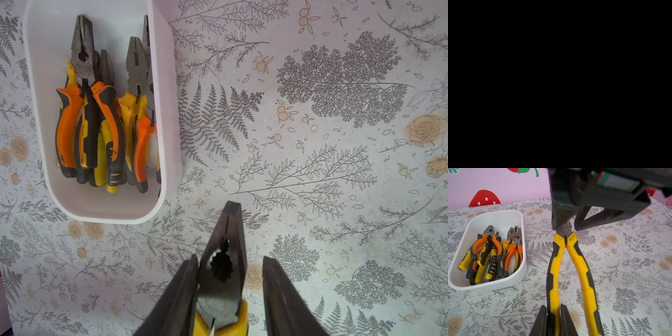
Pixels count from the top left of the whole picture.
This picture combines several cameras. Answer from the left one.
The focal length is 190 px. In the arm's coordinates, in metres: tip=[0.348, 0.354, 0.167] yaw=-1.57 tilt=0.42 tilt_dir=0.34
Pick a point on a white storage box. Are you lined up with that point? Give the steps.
White storage box: at (47, 87)
Spot straight below the gripper: (229, 272)
Offset right in the image ≈ -0.235 m
Offset up in the image ≈ 0.124 m
Image right, in the arm's axes = (cos(yaw), sin(yaw)) = (cos(-1.57), sin(-1.57)) = (0.001, -1.000)
Image up, in the arm's axes = (-sin(yaw), cos(yaw)) = (1.000, 0.001)
Move = offset right · image right + offset up · image up = -0.235 · (0.001, -1.000) + 0.124 · (1.000, 0.001) = (0.124, 0.235) m
New position = tip + move = (0.348, 0.354) + (0.124, 0.235) = (0.472, 0.589) m
Length of the move = √(0.124² + 0.235²) = 0.266 m
Lined up (within 0.02 m)? 0.266 ≥ 0.02, so no
